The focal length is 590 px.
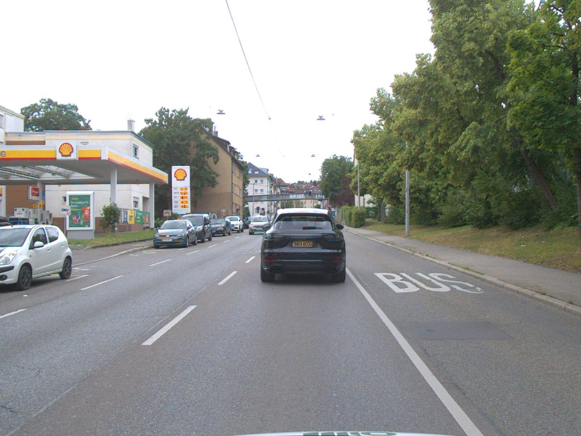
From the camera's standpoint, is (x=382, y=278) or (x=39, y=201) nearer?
(x=382, y=278)

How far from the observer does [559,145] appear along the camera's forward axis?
16.2 meters

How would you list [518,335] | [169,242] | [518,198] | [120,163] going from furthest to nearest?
[120,163], [169,242], [518,198], [518,335]

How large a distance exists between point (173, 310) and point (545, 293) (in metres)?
6.70

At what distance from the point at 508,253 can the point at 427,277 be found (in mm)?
5459

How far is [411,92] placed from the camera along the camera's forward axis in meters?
26.7

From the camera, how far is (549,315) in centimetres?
911

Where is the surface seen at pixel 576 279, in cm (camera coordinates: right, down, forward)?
(609, 126, 1222)

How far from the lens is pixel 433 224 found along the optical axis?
42448 millimetres

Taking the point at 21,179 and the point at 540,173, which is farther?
the point at 21,179

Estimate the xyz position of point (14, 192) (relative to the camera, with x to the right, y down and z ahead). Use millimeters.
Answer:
(-28850, -2546, 62845)

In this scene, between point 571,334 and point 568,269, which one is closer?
point 571,334

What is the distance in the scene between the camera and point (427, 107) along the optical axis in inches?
1068

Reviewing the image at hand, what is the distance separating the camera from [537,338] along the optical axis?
7.28 meters

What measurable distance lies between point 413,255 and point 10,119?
55049 mm

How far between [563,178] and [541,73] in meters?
9.97

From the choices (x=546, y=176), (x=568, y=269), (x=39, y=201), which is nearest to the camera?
(x=568, y=269)

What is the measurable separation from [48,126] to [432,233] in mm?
56359

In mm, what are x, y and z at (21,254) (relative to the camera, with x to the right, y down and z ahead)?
(-6217, 795, 13900)

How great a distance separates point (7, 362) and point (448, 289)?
28.0ft

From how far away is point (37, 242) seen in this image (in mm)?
15526

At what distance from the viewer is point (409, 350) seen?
263 inches

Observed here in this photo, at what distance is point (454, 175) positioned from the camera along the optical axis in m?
32.5
